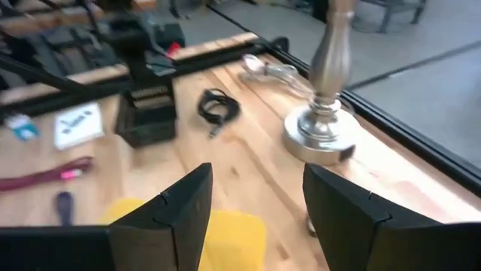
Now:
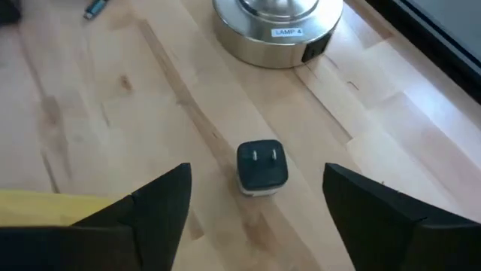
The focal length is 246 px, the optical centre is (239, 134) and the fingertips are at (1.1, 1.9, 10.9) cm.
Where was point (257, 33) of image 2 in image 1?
[310, 144]
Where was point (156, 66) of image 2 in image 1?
[251, 162]
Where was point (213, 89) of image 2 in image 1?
[286, 175]
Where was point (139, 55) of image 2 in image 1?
[241, 157]
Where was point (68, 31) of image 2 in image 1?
[200, 144]
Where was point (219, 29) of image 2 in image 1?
[286, 142]
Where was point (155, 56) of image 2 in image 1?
[249, 157]
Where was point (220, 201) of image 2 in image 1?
[297, 240]
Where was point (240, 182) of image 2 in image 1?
[307, 227]
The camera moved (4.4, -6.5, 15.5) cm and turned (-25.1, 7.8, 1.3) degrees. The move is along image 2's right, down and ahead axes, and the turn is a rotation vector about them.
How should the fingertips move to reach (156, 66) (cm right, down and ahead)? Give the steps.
Match in image 1: (251, 162)
Lens distortion: small
Without the rotation = (251, 162) rotated by (25.1, -7.8, -1.3) degrees = (216, 51)
Shift in x = 216 - 156 = 60 px
Pixels from centre = 216 - 239 = -23 px
Depth = (focal length × move right - pixels from centre × move ahead) / shift = (246 × 4.4 - (-23) × 15.5) / 60 = (1082.4 - (-356.5)) / 60 = 1438.9 / 60 = 24.0 cm
Right of the camera = (x - centre x) × depth / focal length = (156 - 239) × 24.0 / 246 = -8.1 cm
Down from the camera = (y - centre y) × depth / focal length = (66 - 134) × 24.0 / 246 = -6.6 cm
Offset = (right, down, depth) - fingertips = (-8.1, -6.6, 24.0) - (1.1, 1.9, 10.9) = (-9.2, -8.5, 13.1) cm
If I closed now, would that point be between the fingertips? no
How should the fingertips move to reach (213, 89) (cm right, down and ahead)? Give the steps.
Match in image 1: (286, 175)
Lens distortion: small
Without the rotation = (286, 175) rotated by (25.1, -7.8, -1.3) degrees = (252, 64)
Shift in x = 252 - 213 = 39 px
Pixels from centre = 252 - 239 = 13 px
Depth = (focal length × move right - pixels from centre × move ahead) / shift = (246 × 4.4 - 13 × 15.5) / 39 = (1082.4 - 201.5) / 39 = 880.9 / 39 = 22.6 cm
Right of the camera = (x - centre x) × depth / focal length = (213 - 239) × 22.6 / 246 = -2.4 cm
Down from the camera = (y - centre y) × depth / focal length = (89 - 134) × 22.6 / 246 = -4.1 cm
Offset = (right, down, depth) - fingertips = (-2.4, -4.1, 22.6) - (1.1, 1.9, 10.9) = (-3.5, -6.0, 11.7) cm
If I closed now, would that point be between the fingertips? no
